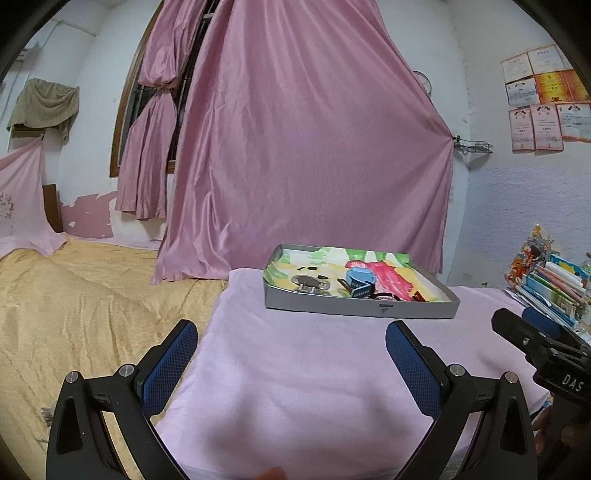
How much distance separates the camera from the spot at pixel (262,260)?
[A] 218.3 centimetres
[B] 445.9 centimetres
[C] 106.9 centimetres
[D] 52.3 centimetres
[C] 106.9 centimetres
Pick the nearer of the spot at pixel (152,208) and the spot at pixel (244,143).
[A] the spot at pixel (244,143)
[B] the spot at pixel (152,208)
[A] the spot at pixel (244,143)
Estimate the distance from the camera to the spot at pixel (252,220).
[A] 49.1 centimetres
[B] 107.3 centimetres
[B] 107.3 centimetres
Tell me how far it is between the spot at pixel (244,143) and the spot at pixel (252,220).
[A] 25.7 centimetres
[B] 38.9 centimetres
[B] 38.9 centimetres
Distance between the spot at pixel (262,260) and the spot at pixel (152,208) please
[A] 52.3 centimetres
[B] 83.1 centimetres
[B] 83.1 centimetres
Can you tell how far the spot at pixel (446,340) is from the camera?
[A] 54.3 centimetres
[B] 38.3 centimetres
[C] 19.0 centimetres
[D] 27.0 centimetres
[D] 27.0 centimetres
